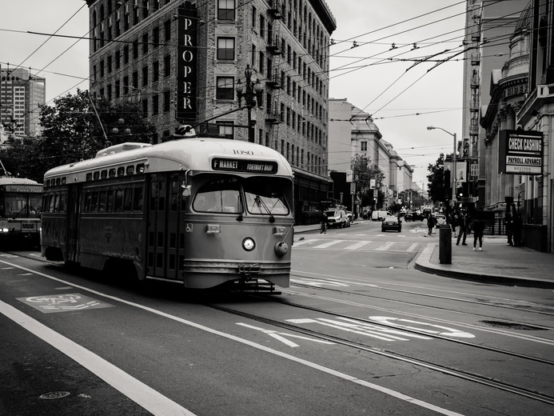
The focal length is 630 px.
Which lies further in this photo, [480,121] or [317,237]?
[480,121]

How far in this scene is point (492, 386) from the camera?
634 cm

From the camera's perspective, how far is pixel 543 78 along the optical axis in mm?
28760

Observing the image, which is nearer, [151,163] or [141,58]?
[151,163]

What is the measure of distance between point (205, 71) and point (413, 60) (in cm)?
2729

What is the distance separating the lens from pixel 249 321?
991 centimetres

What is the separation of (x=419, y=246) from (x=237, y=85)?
1888 centimetres

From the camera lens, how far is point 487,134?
2745 inches

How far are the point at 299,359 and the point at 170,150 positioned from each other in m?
6.44

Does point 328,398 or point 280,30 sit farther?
point 280,30

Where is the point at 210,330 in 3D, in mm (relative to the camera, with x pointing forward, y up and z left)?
(9082, -1744, 949)

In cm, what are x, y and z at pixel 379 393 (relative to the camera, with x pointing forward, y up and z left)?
(598, -175, -97)

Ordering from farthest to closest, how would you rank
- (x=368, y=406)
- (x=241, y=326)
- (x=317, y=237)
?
(x=317, y=237) > (x=241, y=326) > (x=368, y=406)

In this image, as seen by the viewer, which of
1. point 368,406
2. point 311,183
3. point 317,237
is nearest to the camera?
point 368,406

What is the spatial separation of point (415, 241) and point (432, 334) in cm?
3306

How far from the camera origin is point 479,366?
7185 mm

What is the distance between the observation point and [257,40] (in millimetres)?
50132

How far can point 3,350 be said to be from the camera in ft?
25.7

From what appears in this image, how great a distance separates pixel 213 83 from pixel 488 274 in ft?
105

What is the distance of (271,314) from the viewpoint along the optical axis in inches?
416

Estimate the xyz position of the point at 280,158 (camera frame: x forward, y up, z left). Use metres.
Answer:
(12.73, 0.99, -0.08)

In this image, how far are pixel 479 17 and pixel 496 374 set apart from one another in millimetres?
79048

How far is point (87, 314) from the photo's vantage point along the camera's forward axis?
1054cm
